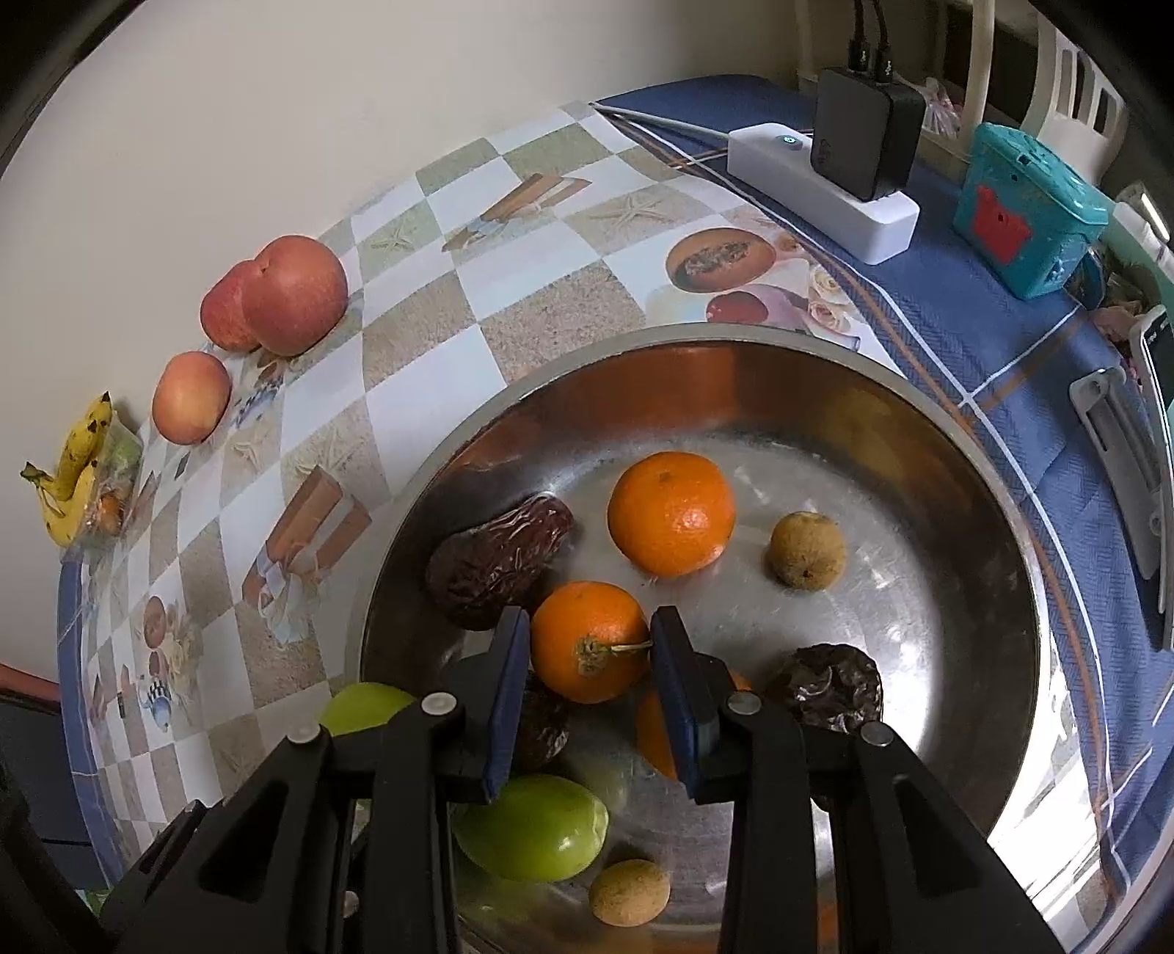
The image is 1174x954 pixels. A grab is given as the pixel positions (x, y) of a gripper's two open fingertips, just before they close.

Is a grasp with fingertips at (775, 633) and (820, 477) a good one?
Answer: Yes

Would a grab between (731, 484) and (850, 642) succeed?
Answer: No

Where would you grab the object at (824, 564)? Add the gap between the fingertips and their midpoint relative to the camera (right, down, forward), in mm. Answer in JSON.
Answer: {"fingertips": [[784, 485], [823, 625]], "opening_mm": 47, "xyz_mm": [70, 16, 131]}

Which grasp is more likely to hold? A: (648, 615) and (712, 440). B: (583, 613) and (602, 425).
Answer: A

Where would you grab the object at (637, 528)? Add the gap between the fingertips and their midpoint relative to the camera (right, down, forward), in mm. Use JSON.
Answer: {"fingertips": [[580, 542], [763, 502]], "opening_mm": 61, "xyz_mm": [28, 6, 142]}

